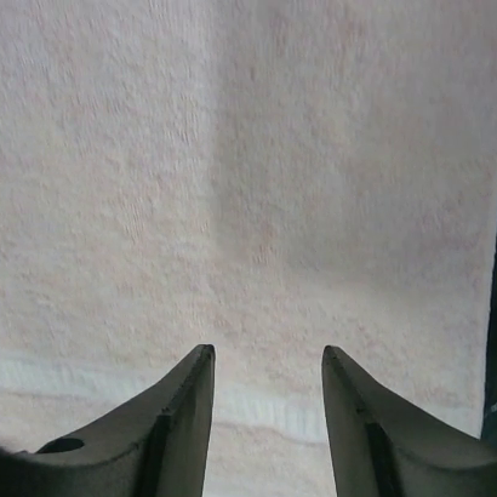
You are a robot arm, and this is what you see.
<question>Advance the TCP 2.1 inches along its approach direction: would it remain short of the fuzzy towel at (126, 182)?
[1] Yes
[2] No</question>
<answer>1</answer>
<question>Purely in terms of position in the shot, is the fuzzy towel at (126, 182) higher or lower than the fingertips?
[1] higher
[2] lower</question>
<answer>1</answer>
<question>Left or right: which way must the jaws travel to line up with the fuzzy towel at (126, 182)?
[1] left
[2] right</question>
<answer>1</answer>
